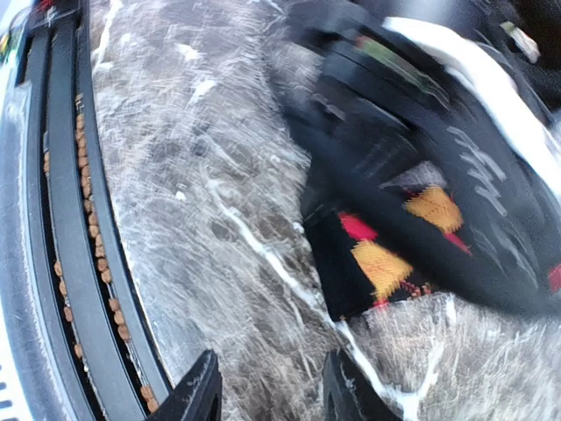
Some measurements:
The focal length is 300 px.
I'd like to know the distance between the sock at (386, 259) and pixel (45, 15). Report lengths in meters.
roughly 0.427 metres

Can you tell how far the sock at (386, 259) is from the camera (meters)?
roughly 0.163 metres

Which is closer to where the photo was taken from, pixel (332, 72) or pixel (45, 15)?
pixel (332, 72)

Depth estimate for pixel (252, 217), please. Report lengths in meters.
roughly 0.172 metres

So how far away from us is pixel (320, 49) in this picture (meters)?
roughly 0.100 metres

